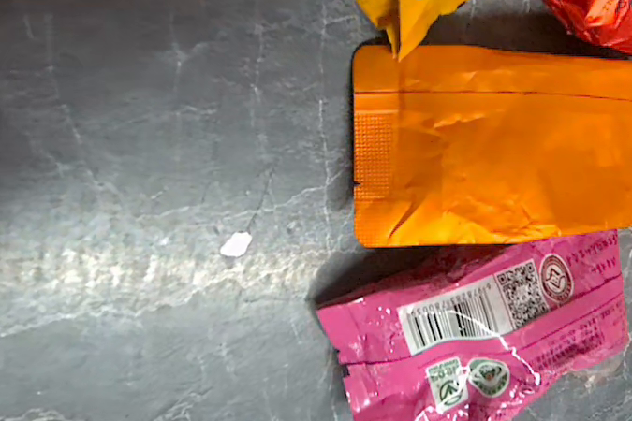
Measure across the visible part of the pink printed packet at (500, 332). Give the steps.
True span ≈ 10.1 cm
Opposite edges: (344, 382), (623, 294)
Span in pixels = √((623 - 344)² + (382 - 294)²) = 293 px
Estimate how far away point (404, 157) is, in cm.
18.4
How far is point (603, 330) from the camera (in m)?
0.214
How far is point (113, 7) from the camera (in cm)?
14.2
